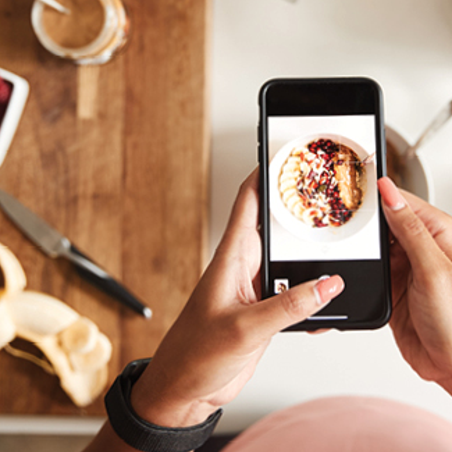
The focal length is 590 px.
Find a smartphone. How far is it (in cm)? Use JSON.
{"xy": [324, 195], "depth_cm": 39.8}
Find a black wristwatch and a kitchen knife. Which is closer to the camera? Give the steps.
Black wristwatch: at (149, 430), depth ≈ 41.2 cm
Kitchen knife: at (64, 249), depth ≈ 49.2 cm
Comparison: 41.2 < 49.2
Closer to the camera: black wristwatch
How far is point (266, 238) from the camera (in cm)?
39.5
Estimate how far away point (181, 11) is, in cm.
49.2
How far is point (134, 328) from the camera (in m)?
0.505
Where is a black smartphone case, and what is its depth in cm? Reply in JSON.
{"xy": [266, 203], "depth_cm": 39.6}
